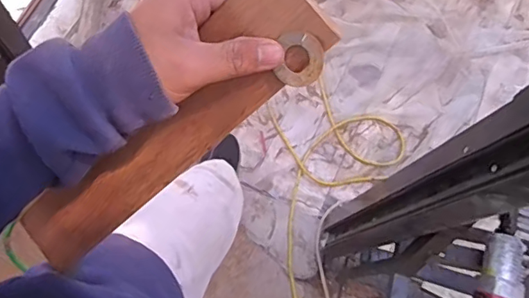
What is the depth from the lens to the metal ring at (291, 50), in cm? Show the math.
Edge pixels: (299, 33), (299, 87)
Physical size across the line of sight ≈ 3.3 cm
Apparent size = 87 - 33 = 54 px
Focal length ≈ 500 px
Depth = focal length × physical size / apparent size = 500 × 3.3 / 54 = 30.6 cm
